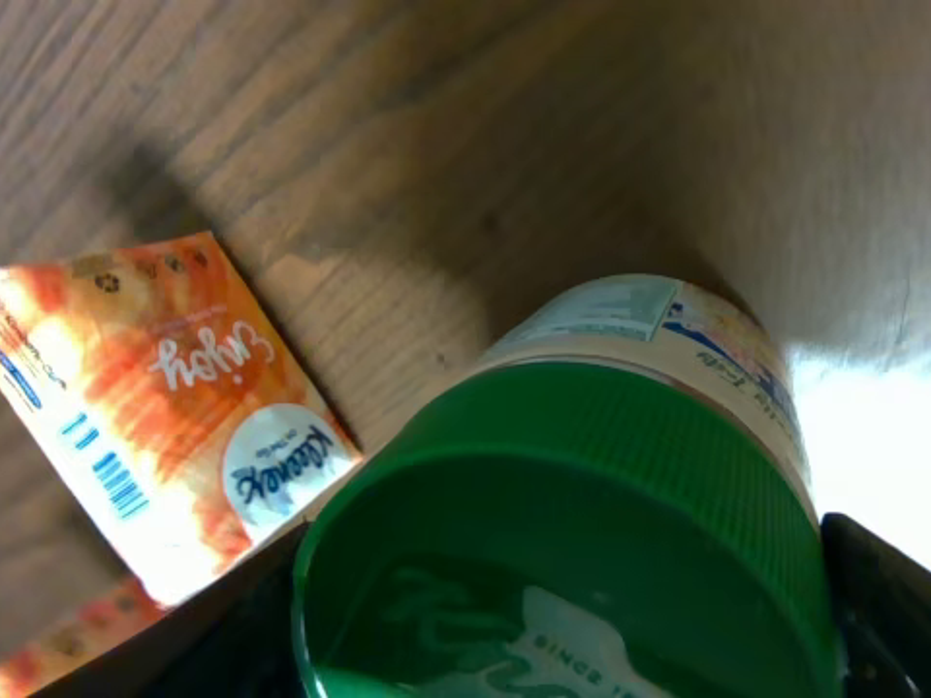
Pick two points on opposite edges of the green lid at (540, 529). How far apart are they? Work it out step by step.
Actual size ≈ 6.0 cm
Edges: (311, 529), (811, 529)
Apparent size = 811 - 311 = 500 px
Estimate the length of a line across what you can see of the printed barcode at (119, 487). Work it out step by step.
Actual size ≈ 1.3 cm
Edges: (102, 459), (136, 513)
Apparent size = √((136 - 102)² + (513 - 459)²) = 64 px
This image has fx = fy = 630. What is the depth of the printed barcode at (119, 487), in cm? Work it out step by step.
Distance from the camera = focal length · actual size / apparent size = 630 · 1.3 / 64 = 12.8 cm
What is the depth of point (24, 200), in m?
0.183
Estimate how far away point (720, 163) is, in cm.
12.8
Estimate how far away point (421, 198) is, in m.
0.148
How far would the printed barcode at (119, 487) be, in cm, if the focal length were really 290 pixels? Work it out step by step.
Distance from the camera = focal length · actual size / apparent size = 290 · 1.3 / 64 = 5.9 cm
